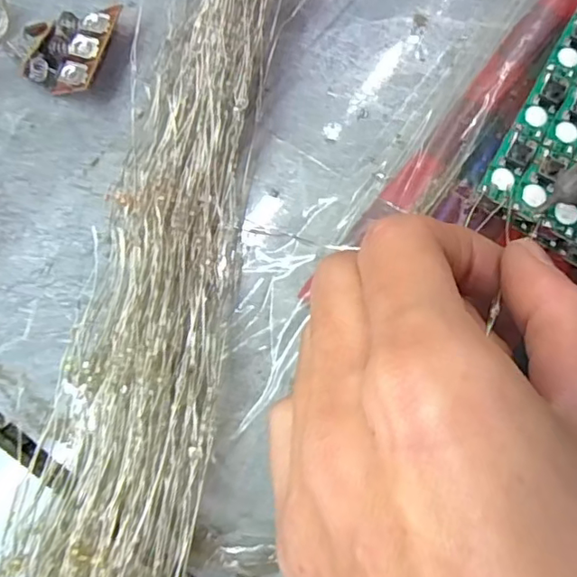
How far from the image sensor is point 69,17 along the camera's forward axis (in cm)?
19.8

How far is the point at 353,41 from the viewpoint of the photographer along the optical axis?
0.196 metres

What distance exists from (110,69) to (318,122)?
0.075 m

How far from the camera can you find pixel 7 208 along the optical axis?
0.639 ft

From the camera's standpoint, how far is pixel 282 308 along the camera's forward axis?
0.587 ft

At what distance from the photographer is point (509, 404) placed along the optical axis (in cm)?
8.1

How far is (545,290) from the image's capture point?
0.117 metres

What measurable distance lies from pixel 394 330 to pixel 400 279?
0.046 feet

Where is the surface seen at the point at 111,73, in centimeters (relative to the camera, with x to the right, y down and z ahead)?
(-6.0, -7.5, 20.1)

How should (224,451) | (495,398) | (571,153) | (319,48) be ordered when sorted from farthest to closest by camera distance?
(319,48), (224,451), (571,153), (495,398)

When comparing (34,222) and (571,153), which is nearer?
(571,153)

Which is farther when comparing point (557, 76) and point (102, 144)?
point (102, 144)

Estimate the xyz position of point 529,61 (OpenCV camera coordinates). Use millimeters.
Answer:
(83, -78, 181)

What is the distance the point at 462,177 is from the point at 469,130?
0.017 m

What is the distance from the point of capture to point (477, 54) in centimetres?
19.0

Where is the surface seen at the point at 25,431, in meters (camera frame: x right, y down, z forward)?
(-0.074, 0.040, 0.179)

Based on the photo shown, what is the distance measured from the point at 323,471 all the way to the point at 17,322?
0.128 m

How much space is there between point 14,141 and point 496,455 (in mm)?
185

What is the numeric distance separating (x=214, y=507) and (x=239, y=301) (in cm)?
5.9

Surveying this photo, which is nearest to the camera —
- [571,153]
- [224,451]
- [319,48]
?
[571,153]

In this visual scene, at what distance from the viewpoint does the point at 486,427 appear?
80mm

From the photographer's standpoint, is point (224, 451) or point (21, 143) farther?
point (21, 143)

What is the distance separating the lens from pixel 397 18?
0.196m
